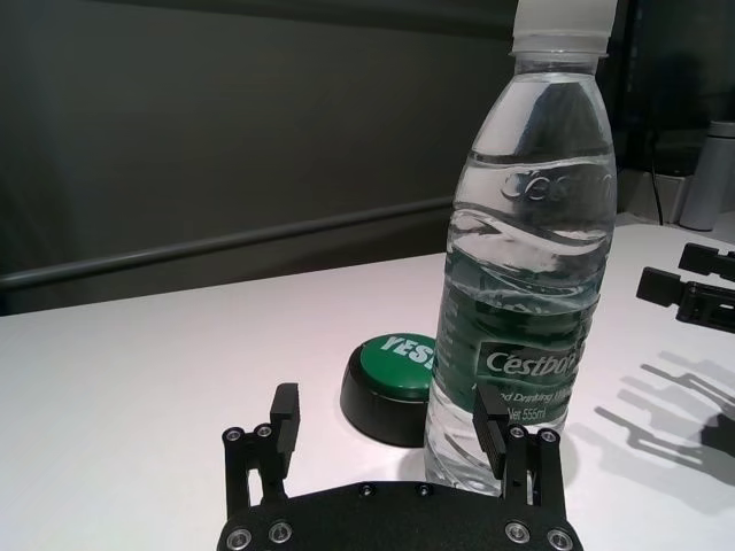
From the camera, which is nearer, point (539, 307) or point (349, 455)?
point (539, 307)

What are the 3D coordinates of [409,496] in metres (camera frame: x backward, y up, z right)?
(-0.103, -0.051, 0.011)

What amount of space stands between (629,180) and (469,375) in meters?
0.846

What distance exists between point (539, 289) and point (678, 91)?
2.863 feet

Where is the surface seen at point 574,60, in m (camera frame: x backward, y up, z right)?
(-0.135, 0.065, 0.064)

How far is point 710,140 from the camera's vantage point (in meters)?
0.739

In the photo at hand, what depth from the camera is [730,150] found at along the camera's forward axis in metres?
0.726

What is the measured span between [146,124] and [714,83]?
1047mm

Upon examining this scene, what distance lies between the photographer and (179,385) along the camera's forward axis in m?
0.321

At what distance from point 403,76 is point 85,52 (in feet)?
1.987

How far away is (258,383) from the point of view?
32.4cm

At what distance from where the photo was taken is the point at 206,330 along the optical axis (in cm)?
39.2

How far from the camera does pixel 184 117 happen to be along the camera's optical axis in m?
0.799

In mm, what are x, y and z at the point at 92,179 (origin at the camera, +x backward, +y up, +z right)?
(-766, 163, -465)

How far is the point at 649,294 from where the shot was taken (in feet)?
0.786

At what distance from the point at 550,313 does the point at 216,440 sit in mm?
209

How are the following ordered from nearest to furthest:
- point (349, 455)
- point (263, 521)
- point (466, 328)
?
point (263, 521), point (466, 328), point (349, 455)

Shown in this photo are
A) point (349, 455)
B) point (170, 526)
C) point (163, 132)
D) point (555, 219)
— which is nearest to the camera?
point (555, 219)

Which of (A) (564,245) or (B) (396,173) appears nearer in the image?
(A) (564,245)

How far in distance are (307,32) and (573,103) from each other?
84.7cm

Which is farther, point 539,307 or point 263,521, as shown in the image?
point 539,307

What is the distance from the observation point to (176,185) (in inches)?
32.84

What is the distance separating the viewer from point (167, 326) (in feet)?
1.303
